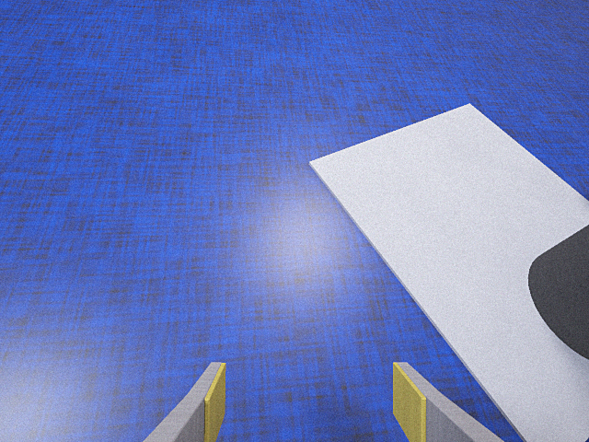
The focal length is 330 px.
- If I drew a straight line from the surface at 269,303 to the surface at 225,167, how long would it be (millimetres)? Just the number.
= 122
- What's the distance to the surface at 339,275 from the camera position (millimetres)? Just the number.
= 231
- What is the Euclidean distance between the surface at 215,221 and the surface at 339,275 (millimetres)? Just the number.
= 98
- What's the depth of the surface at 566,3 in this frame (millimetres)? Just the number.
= 563
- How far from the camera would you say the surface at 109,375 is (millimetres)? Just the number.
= 181
